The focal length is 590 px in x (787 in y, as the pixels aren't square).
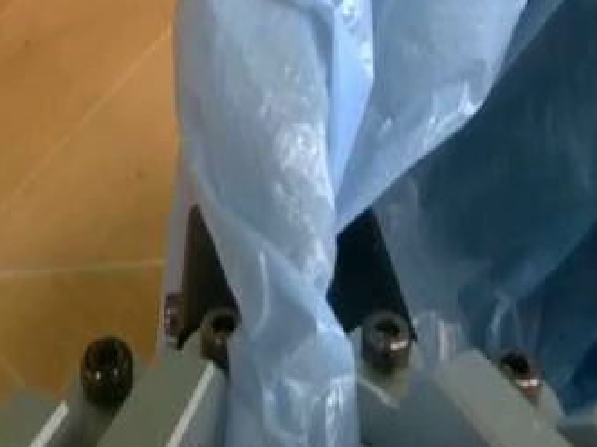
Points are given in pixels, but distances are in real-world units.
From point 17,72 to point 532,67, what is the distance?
0.502 metres

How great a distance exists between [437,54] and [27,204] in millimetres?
471

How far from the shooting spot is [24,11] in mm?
582

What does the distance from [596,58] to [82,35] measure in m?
0.512

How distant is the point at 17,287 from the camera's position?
475 millimetres

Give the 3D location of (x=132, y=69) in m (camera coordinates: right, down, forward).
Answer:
(-0.171, -0.119, 0.581)

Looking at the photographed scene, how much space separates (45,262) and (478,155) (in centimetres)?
38.3

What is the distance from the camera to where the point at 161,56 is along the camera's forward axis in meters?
0.594

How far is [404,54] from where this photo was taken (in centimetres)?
11.7

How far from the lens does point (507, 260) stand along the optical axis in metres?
0.259

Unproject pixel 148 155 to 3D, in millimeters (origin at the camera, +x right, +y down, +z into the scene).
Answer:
(-144, -49, 547)

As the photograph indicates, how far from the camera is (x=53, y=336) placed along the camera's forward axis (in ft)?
1.526

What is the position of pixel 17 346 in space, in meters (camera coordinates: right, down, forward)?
(-0.230, 0.076, 0.456)

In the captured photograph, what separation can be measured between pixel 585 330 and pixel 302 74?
19.9 centimetres

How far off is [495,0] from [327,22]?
4.2cm

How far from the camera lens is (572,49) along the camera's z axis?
203 millimetres

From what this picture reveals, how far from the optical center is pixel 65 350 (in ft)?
1.519

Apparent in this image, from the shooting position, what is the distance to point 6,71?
55.0 cm
